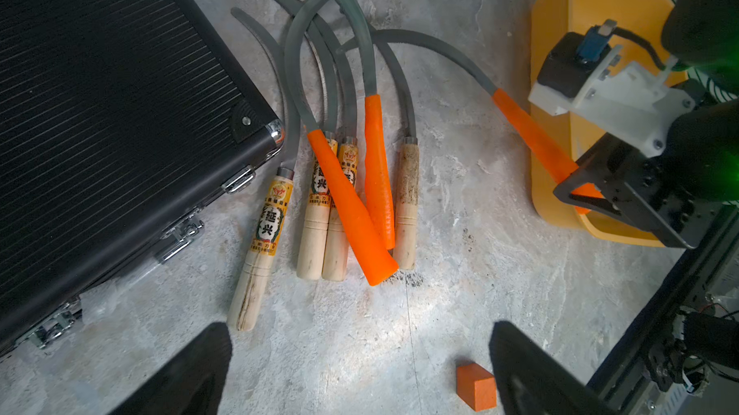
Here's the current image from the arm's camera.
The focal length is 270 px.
Along the gripper frame's vertical axis, how far is the black ribbed latched case at pixel [101, 96] from where the gripper points, in centimetres? Format: JSON Count down as positive. Answer: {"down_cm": -5.1}
Sideways adjustment for the small orange cube at pixel [477, 390], in centimetres? Format: JSON Count right as positive. Answer: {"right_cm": 12.4}
In which direction and by how much should the end effector translate sideways to align with the black ribbed latched case at pixel [101, 96], in centimetres? Format: JSON Use signs: + is right. Answer: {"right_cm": -17.2}
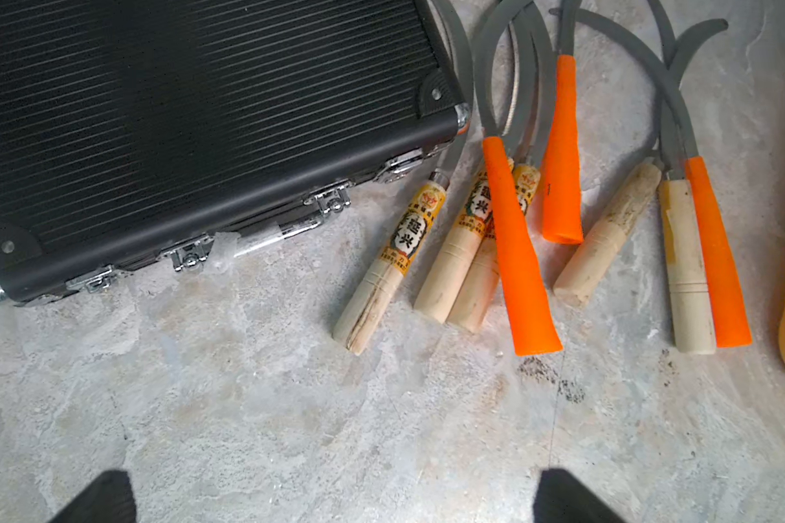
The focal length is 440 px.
Along the gripper frame's vertical axis, how far is the black ribbed latched case at pixel [156, 70] from where the gripper points, in centimetres? Format: JSON Positive means down. Answer: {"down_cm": -5.5}
Sideways adjustment for the black ribbed latched case at pixel [156, 70], in centimetres? Format: JSON Positive means right. Answer: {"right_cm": -10.1}
